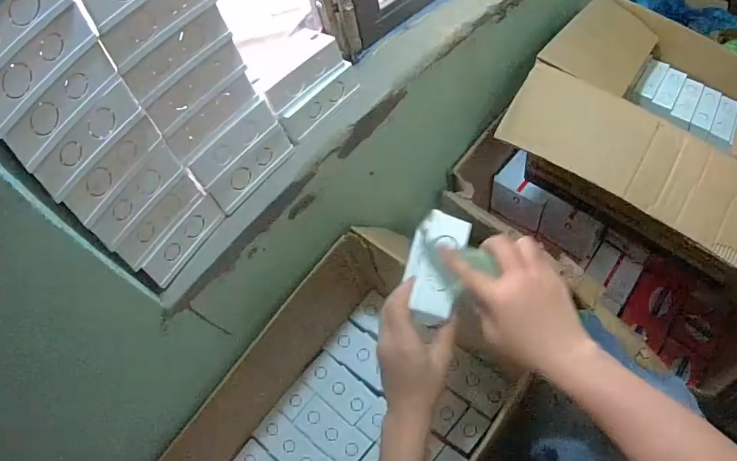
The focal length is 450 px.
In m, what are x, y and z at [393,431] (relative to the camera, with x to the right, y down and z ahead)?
(0.020, 0.192, 0.405)

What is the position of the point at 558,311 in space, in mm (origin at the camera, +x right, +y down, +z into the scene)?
(164, 70, 363)

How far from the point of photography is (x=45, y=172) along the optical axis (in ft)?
0.940

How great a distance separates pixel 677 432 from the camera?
0.250 meters

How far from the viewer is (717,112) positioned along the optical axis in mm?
636

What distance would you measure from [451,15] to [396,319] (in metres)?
0.443

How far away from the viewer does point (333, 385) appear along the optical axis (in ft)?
2.258

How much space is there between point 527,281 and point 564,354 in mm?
74

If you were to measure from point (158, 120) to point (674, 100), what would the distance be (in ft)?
2.690

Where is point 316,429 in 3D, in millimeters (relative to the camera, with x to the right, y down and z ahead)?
(-88, 307, 657)

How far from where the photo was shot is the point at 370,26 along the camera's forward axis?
0.568 metres

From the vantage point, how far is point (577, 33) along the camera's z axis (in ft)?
2.142

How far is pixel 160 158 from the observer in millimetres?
383

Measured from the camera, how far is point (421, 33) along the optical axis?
58.1 centimetres

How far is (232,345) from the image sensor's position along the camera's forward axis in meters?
0.539
